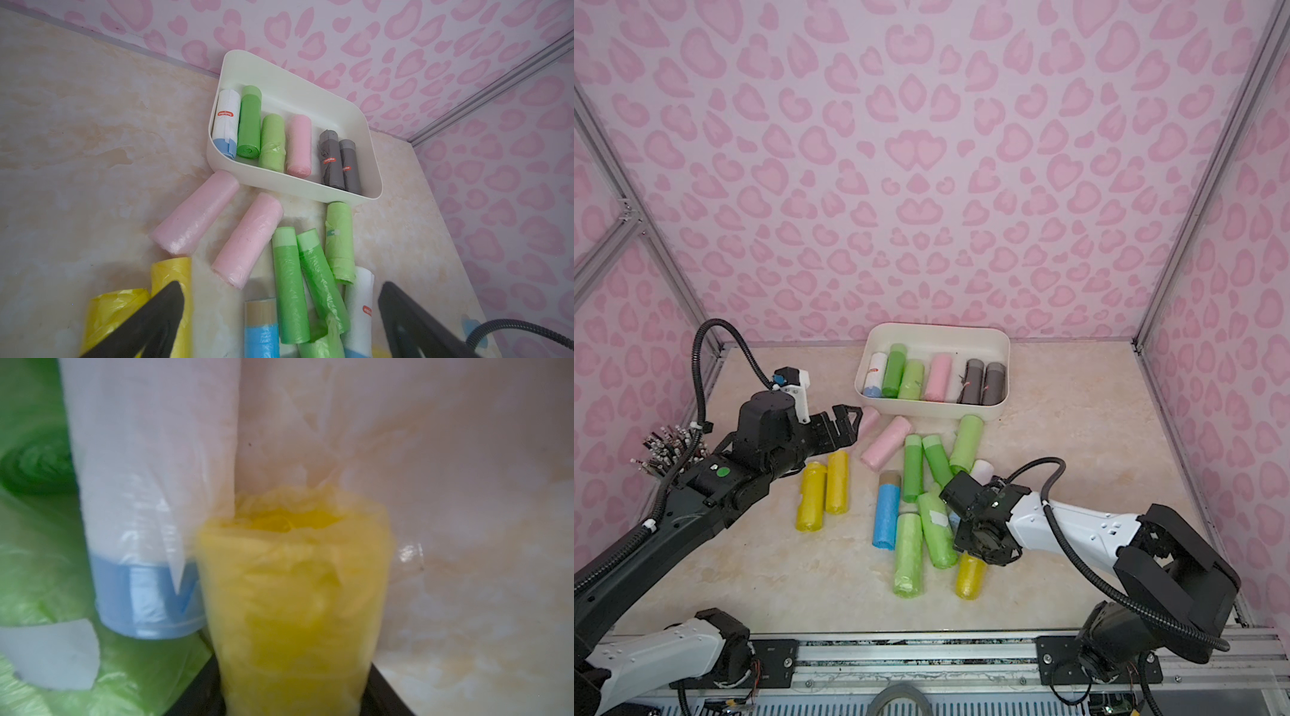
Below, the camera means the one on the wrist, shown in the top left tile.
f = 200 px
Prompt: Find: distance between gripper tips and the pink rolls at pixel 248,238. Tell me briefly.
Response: approx 20 centimetres

